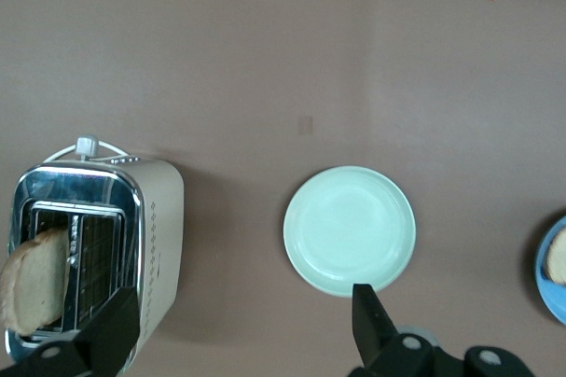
(1) Fingertips: closer than 69 cm to the toaster?
[A] Yes
[B] No
Solution: [A] Yes
(2) Fingertips: closer than 40 cm to the toasted bread slice @ [32, 286]?
[A] Yes
[B] No
Solution: [A] Yes
